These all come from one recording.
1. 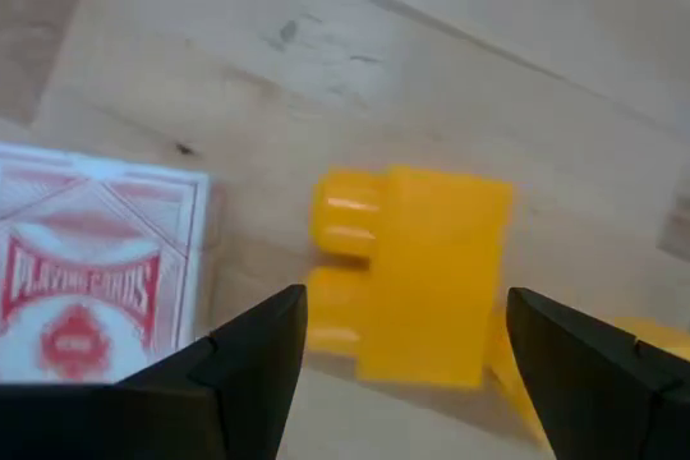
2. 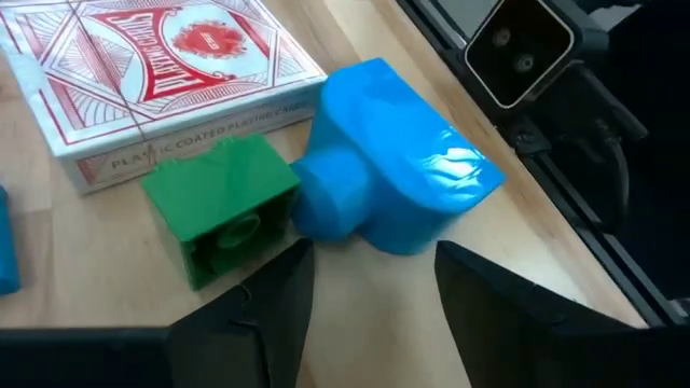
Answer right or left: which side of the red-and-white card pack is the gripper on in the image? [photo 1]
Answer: Right.
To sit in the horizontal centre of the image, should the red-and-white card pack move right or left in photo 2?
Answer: Right.
